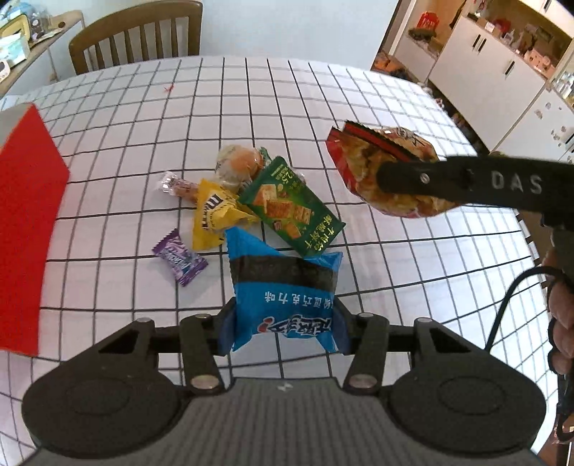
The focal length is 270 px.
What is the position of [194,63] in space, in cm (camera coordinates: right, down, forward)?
(-15.0, -29.2, 36.0)

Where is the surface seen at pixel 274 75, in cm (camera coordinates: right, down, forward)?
(-1.6, -26.1, 37.1)

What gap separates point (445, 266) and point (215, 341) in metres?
0.263

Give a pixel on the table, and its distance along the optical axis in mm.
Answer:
(359, 93), 391 mm

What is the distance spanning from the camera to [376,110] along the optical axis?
0.375 m

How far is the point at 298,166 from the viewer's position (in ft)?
0.930

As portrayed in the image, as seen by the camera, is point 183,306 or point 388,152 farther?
point 183,306

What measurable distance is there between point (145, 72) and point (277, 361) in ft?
1.474

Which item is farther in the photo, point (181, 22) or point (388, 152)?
point (181, 22)

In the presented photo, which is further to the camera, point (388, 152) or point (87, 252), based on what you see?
point (87, 252)

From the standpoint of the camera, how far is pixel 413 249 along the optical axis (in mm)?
259

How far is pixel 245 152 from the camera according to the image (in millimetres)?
235

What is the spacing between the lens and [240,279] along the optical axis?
5.12 inches

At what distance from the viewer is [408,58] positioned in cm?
207.9

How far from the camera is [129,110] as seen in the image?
0.287 metres

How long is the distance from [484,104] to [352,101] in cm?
195.9

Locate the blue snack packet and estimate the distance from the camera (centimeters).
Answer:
(283, 287), 12.8 centimeters

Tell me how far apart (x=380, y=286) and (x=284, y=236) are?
10.1 centimetres

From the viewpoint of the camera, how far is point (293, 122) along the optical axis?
1.043ft
